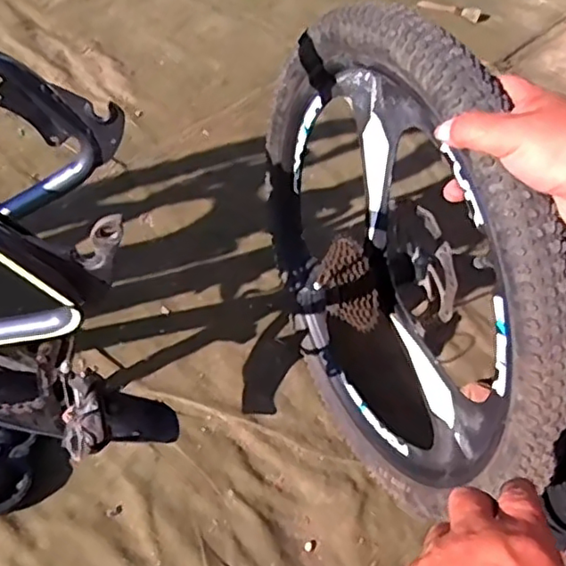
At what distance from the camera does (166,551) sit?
75.0cm

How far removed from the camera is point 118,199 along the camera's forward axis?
1081 millimetres

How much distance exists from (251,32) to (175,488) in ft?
3.46

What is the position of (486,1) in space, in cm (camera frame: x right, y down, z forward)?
(52.0, -72.0, 160.9)

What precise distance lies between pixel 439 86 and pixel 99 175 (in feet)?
2.62

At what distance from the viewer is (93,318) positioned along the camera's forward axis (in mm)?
938

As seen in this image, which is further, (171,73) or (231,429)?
(171,73)

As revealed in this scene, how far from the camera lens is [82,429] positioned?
554mm

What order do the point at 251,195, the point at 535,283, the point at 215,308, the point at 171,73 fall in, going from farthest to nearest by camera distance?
the point at 171,73, the point at 251,195, the point at 215,308, the point at 535,283

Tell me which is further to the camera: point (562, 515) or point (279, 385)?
point (279, 385)

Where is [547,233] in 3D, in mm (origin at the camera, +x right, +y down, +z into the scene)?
(181, -33, 426)

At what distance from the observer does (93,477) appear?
31.11 inches

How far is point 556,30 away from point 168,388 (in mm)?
1358

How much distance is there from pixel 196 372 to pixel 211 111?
2.040 ft

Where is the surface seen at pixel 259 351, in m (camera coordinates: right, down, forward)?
(-0.035, 0.104, 0.930)

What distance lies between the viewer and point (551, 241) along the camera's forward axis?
0.43 m

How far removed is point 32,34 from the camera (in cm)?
132.3

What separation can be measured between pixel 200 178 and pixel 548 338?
2.637ft

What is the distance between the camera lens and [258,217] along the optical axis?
3.553ft

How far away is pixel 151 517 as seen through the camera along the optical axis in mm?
771

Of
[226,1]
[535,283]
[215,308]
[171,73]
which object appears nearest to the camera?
[535,283]

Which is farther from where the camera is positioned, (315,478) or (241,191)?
(241,191)

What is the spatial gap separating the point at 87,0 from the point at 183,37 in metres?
0.30
